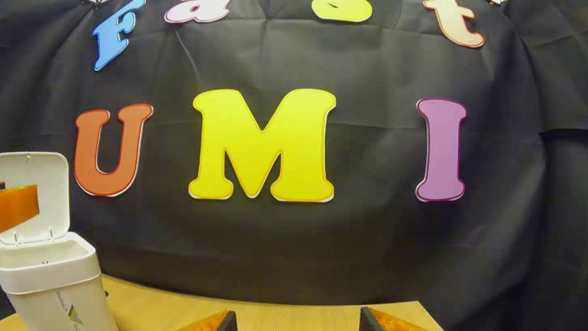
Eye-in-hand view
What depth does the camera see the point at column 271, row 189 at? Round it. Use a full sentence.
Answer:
The camera's distance to the point at column 271, row 189 comes out to 0.60m.
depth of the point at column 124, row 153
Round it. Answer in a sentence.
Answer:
The depth at the point at column 124, row 153 is 0.61m.
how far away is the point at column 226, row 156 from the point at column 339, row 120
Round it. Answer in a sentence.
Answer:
The 3D distance between the point at column 339, row 120 and the point at column 226, row 156 comes to 0.29m.
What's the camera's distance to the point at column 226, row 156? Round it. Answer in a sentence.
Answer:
Measured from the camera, the point at column 226, row 156 is 0.61m away.
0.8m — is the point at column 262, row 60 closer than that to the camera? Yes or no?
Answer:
yes
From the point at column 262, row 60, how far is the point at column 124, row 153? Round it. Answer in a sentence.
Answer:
The point at column 262, row 60 and the point at column 124, row 153 are 0.47m apart.
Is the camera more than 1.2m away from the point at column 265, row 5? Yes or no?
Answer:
no
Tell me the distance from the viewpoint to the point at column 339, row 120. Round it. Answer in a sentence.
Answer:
The point at column 339, row 120 appears at a camera distance of 0.61m.
